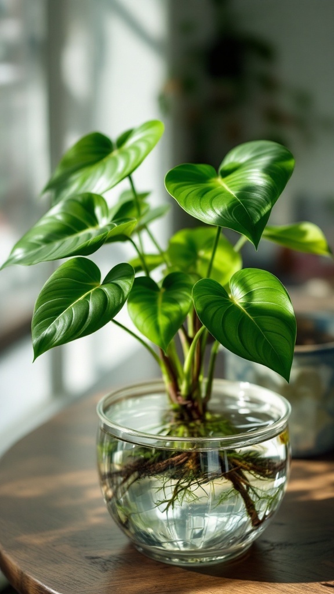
The plant stalk at <189, 363> sits 0.781 m from the camera.
The estimate for the length of the bowl rim is 0.150 m.
Measured in 3D, the distance from the leaf stem at <138, 210> to the clear glass vase at <193, 471> is 0.235 m.
Side to side, the width of the green leaf at <234, 188> is about 0.089 m.
To grasp the plant stalk at <189, 363>, the gripper must open about 0.007 m.
